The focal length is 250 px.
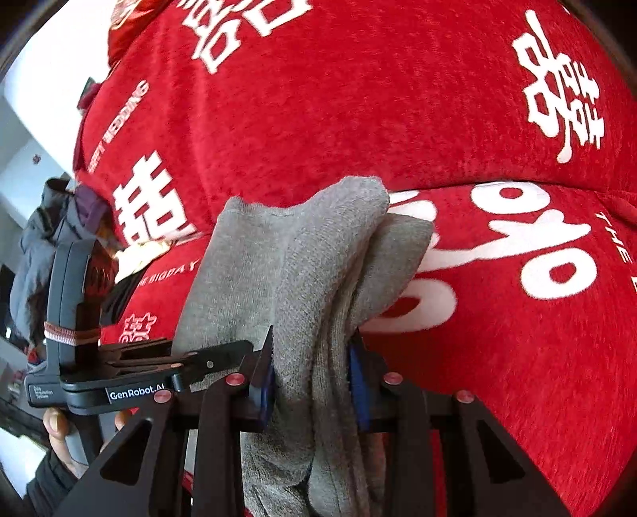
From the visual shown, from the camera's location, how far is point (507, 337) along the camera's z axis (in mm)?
159

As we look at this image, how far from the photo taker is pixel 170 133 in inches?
15.10

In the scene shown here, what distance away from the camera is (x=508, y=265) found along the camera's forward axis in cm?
19.8

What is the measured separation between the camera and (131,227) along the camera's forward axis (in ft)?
1.964

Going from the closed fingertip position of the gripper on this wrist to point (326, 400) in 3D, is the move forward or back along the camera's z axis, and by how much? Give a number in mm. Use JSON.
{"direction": "back", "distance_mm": 32}

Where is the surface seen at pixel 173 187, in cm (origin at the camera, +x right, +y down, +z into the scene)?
(-31.5, -19.2, 47.1)

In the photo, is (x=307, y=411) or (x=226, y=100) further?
(x=226, y=100)

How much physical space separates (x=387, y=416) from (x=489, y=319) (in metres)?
0.180

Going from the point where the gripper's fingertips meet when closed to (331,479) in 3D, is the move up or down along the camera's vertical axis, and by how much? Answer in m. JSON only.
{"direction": "down", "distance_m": 0.059}

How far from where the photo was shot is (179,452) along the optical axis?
0.056 metres

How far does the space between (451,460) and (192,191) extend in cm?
56.4

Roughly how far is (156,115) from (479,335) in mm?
641

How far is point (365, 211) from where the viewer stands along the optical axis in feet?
0.345

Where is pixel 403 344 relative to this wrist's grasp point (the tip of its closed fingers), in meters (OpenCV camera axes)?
(0.083, 0.031, 0.079)

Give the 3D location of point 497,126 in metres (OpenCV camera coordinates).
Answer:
(0.217, -0.171, 0.187)

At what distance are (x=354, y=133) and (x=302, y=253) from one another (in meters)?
0.236

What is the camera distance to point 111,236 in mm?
663

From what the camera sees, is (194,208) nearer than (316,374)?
No

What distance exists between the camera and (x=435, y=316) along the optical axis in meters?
0.208

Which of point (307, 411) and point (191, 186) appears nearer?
point (307, 411)

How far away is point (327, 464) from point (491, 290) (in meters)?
0.212

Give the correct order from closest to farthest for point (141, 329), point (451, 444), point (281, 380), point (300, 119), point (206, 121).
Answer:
point (451, 444), point (281, 380), point (300, 119), point (206, 121), point (141, 329)

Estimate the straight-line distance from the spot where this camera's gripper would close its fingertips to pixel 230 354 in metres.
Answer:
0.067

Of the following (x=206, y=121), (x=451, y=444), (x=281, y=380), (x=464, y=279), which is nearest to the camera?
(x=451, y=444)

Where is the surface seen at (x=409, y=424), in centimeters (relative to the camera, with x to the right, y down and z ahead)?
(2.8, 4.5, 5.7)

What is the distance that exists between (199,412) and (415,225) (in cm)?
13.0

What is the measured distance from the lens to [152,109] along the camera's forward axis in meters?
0.353
